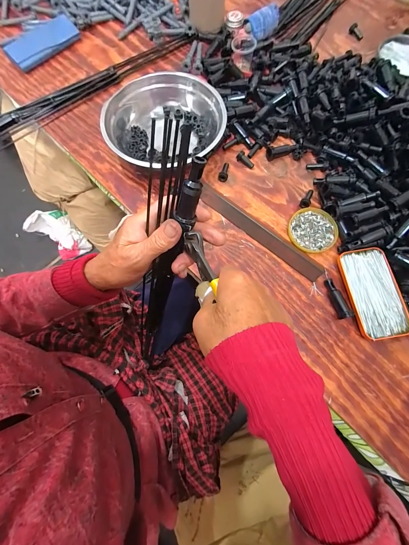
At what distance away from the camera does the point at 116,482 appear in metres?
0.223

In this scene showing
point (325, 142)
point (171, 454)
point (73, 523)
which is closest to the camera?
point (73, 523)

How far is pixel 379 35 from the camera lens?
23.60 inches

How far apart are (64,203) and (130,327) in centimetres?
76.4

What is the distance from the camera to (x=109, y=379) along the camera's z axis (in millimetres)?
397

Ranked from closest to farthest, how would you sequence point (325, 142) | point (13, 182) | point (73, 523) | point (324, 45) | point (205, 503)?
point (73, 523)
point (325, 142)
point (324, 45)
point (205, 503)
point (13, 182)

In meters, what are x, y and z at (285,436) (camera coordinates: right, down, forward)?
(0.042, 0.085, 0.126)

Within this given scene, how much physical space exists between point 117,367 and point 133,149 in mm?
405

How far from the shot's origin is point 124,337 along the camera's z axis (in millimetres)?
456

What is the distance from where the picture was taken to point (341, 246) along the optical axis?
16.42 inches

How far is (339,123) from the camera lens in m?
0.465

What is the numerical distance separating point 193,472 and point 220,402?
0.396 feet

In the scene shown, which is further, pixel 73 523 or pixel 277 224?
pixel 277 224

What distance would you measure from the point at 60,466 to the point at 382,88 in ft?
2.322

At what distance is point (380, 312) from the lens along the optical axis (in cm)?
38.5

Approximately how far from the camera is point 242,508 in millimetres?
642

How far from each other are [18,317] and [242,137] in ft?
1.588

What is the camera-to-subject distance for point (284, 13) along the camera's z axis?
60.7cm

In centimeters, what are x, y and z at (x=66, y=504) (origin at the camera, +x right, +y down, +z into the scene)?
(-9.3, 15.6, 16.4)

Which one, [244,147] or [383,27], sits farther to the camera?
[383,27]

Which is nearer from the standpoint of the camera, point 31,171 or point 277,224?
point 277,224

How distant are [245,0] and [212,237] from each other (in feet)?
2.554

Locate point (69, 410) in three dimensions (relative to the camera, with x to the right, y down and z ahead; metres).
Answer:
(-0.134, 0.137, 0.242)
